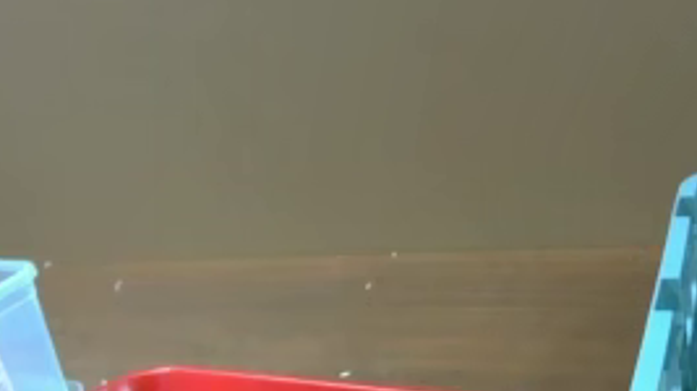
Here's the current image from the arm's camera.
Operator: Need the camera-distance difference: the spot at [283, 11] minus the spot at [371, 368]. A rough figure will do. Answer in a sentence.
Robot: The offset in depth of the spot at [283, 11] relative to the spot at [371, 368] is 13 cm.
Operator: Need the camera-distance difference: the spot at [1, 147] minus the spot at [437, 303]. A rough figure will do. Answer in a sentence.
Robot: The offset in depth of the spot at [1, 147] relative to the spot at [437, 303] is 24 cm.
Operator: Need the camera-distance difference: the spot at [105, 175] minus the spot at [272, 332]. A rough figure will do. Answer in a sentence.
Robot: The offset in depth of the spot at [105, 175] relative to the spot at [272, 332] is 18 cm.
